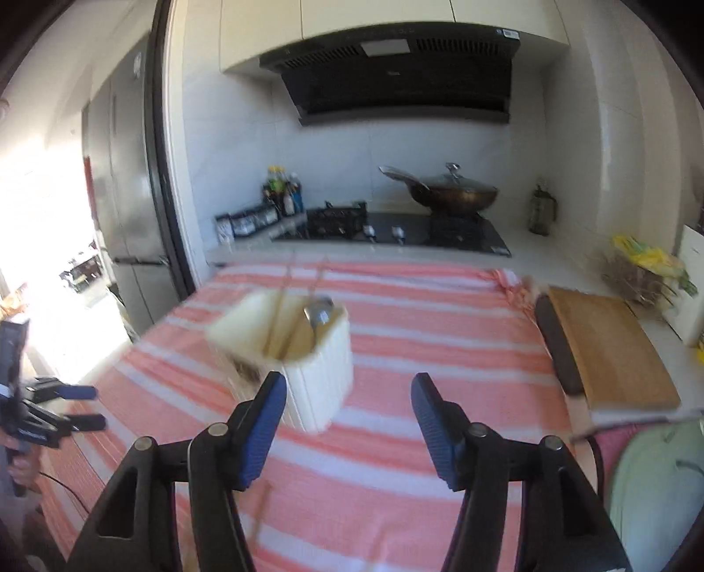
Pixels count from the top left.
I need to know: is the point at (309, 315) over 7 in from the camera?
Yes
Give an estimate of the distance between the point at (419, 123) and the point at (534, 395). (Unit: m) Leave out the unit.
1.069
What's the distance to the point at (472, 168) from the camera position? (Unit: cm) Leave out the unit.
93.3
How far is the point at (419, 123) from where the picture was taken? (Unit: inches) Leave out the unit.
35.9
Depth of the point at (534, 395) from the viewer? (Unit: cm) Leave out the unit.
30.6
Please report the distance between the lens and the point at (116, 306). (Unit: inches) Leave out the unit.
59.3
